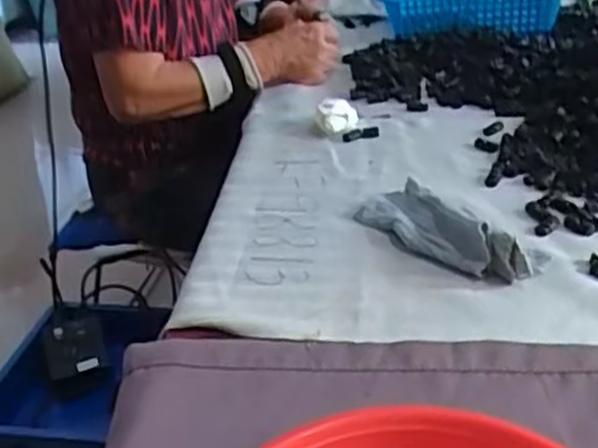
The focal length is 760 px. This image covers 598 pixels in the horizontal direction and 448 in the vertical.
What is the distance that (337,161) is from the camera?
2.748 ft

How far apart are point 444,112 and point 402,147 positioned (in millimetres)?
125

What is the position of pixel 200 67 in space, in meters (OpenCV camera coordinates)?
(-0.131, -0.209, 1.018)

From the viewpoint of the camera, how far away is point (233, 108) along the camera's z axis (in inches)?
41.26

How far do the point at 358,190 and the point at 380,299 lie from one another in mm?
194

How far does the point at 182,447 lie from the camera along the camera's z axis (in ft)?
1.616

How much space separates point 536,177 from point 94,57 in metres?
0.559

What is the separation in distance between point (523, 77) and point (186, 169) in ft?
1.617

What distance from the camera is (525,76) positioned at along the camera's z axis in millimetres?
964

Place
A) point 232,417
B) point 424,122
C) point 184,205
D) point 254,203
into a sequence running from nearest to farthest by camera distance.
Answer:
1. point 232,417
2. point 254,203
3. point 424,122
4. point 184,205

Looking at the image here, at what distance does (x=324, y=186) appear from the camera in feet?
2.604

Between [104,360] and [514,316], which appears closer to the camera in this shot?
[514,316]

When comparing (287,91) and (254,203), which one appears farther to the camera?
(287,91)

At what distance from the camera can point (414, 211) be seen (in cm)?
71.9

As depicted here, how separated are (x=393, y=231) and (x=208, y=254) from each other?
0.555 ft

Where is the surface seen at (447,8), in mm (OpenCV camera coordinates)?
(238, -345, 1201)

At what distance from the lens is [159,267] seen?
3.802ft

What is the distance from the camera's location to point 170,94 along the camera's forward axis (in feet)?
3.313

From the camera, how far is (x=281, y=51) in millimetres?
1028

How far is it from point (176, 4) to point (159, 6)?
2.6cm

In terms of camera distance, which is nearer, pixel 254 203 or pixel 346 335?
pixel 346 335

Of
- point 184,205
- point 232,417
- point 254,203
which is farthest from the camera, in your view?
point 184,205

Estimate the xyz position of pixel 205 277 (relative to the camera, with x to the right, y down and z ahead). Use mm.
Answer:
(-80, 46, 653)
